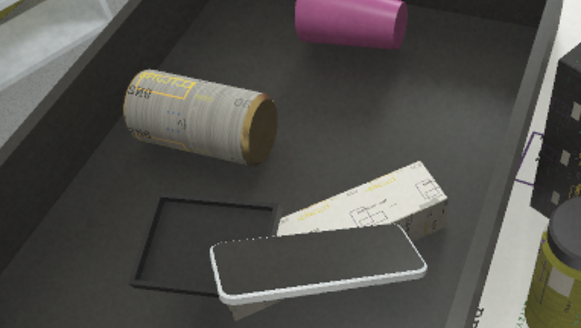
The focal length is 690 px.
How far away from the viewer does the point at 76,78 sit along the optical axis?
26.34 inches

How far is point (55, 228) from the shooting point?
0.651 m

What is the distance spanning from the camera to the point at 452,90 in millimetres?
697

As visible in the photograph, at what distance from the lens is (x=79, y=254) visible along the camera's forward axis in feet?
2.061

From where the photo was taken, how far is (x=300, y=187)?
2.104ft

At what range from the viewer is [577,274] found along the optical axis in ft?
1.377

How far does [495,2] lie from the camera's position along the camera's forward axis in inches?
29.27

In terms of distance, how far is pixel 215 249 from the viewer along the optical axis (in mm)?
515
